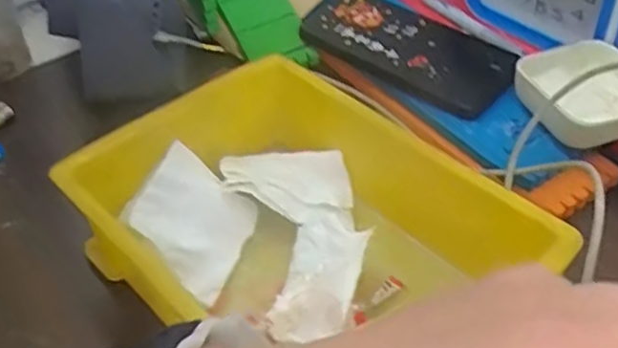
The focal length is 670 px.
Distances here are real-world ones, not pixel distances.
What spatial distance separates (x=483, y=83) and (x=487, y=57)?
0.115 feet

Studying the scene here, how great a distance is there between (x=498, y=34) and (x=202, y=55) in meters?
0.263

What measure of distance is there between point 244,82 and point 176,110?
51 mm

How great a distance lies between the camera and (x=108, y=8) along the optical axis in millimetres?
482

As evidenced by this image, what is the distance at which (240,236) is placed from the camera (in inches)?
16.64

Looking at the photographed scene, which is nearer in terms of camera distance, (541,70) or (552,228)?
(552,228)

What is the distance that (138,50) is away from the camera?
1.724ft

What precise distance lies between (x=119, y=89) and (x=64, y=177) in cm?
17.9

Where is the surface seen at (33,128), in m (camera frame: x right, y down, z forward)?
(-0.231, -0.038, 0.552)

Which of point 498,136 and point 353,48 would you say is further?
point 353,48

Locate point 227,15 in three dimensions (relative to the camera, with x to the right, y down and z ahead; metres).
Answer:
(-0.074, -0.145, 0.605)

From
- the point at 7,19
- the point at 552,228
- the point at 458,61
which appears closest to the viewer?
the point at 552,228

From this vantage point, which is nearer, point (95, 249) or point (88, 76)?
point (95, 249)

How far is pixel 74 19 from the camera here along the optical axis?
1.616 ft

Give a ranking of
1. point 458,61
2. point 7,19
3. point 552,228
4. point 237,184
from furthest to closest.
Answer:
point 7,19 > point 458,61 > point 237,184 > point 552,228

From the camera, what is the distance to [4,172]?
1.627ft

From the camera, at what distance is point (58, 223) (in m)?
0.461

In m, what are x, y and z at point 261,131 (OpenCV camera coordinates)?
(-0.034, -0.031, 0.478)

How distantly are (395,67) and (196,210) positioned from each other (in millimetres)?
210

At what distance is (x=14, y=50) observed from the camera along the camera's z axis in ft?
1.946

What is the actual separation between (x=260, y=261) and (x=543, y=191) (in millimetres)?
195

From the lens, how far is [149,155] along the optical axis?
0.436 metres

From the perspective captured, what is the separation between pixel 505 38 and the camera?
574 millimetres
